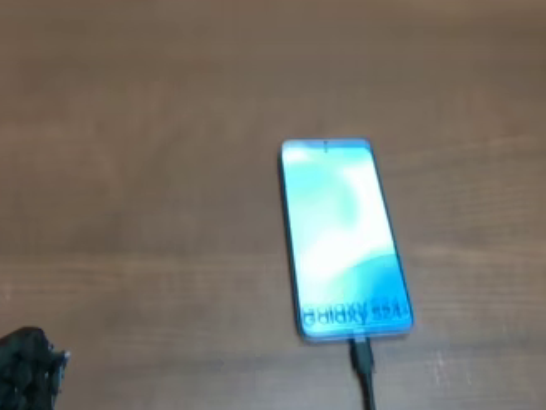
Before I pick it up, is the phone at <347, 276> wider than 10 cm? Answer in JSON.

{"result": false}

